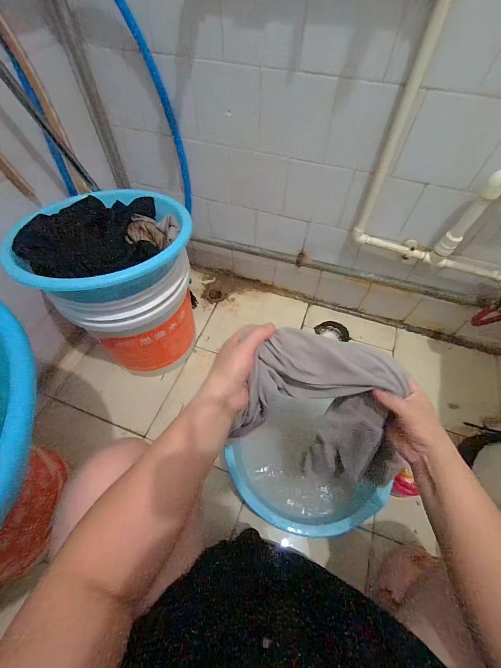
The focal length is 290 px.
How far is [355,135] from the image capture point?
584 mm

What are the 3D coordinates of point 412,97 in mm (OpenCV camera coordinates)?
(280, -409, 496)

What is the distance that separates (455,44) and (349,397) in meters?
0.572

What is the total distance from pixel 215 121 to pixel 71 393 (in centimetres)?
82.0

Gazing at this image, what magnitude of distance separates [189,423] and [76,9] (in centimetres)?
81.5

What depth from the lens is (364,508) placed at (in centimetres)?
55.0

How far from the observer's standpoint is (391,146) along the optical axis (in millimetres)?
563

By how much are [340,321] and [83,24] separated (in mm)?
939

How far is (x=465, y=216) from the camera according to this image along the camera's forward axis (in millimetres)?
598

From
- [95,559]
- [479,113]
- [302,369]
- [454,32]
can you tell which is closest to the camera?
[95,559]

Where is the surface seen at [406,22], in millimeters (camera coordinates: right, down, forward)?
(236, -472, 434)

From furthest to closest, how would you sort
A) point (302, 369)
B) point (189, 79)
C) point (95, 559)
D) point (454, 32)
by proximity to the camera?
point (189, 79), point (454, 32), point (302, 369), point (95, 559)

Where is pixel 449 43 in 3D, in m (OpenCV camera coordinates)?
(0.310, -0.453, 0.446)

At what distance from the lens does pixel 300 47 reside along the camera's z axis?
509mm

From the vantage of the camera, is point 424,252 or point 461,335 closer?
point 424,252

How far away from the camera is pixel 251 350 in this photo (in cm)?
34.2

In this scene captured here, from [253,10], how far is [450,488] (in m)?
0.767

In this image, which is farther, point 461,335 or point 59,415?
point 461,335

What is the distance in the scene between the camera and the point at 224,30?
520 mm

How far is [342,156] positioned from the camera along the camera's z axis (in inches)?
24.52

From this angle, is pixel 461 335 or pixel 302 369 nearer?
pixel 302 369

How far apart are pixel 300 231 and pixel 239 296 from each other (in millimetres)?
329

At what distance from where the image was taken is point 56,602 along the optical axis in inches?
8.88
